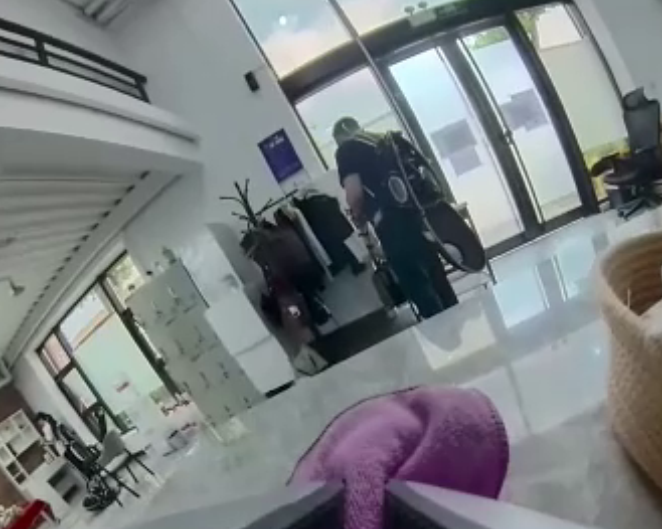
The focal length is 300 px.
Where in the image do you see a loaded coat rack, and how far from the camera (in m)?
(270, 232), 2.449 m

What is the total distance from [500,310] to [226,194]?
10.550ft

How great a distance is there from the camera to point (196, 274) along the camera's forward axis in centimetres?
289.7

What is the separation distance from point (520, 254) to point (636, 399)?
3.409 m

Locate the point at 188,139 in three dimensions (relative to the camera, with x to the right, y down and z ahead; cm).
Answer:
(-151.4, -136.3, 314.4)

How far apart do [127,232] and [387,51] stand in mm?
3545

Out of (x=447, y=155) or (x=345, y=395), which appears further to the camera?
(x=447, y=155)

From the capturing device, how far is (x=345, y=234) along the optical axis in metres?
2.836

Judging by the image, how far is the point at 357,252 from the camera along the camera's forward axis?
2813 mm

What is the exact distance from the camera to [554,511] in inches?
4.16

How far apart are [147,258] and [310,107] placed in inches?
98.41

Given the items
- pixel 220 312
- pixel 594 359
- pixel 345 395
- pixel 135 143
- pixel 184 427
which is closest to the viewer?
pixel 594 359

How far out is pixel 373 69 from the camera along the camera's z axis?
3.104m

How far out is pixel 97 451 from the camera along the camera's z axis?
11.857 feet

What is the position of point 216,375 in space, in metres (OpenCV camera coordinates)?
(-1.236, 1.121, 2.984)

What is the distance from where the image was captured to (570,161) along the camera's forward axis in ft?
9.431

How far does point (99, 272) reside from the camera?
12.589ft

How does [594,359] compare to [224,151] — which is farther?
[224,151]
